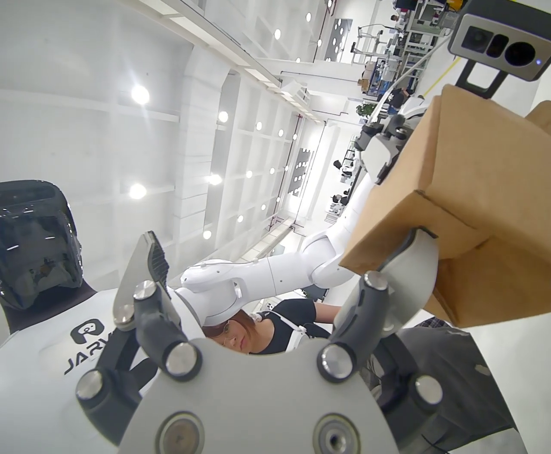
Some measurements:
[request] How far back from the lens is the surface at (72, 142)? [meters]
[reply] approx. 2.900 m
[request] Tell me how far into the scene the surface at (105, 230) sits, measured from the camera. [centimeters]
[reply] approx. 365.2 cm
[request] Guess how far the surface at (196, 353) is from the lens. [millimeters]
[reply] approx. 58 mm
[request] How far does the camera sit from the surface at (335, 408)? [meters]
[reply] approx. 0.049 m
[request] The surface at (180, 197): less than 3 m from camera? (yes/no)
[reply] no
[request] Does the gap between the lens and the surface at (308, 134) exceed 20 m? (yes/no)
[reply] no
